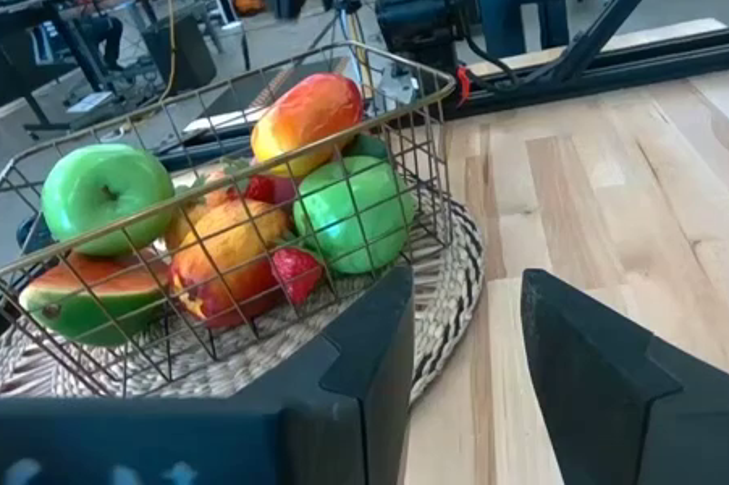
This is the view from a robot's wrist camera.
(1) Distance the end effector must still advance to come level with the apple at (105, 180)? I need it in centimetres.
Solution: ~23.2 cm
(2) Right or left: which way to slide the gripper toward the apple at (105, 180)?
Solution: left
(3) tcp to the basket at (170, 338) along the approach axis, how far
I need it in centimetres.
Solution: ~21.2 cm
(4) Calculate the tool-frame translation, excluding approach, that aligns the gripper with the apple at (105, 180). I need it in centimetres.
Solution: 22.1 cm left and 5.0 cm down
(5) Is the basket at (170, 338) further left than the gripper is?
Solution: yes
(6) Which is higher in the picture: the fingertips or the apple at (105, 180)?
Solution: the apple at (105, 180)
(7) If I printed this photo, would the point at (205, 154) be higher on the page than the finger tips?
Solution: yes
